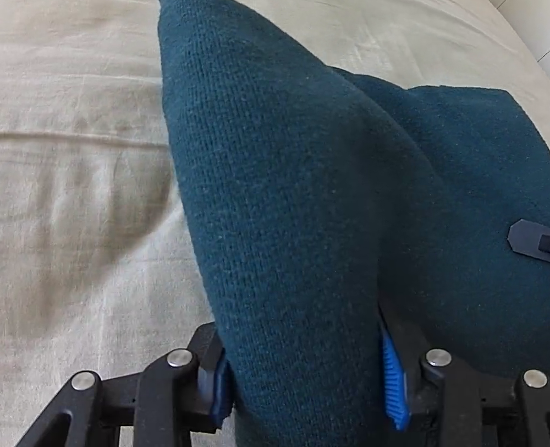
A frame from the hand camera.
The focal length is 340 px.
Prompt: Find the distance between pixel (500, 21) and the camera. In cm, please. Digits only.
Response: 85

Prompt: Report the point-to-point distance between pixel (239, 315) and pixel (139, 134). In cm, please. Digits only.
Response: 16

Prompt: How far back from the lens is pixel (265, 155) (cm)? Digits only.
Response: 9

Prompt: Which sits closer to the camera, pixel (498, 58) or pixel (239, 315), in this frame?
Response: pixel (239, 315)

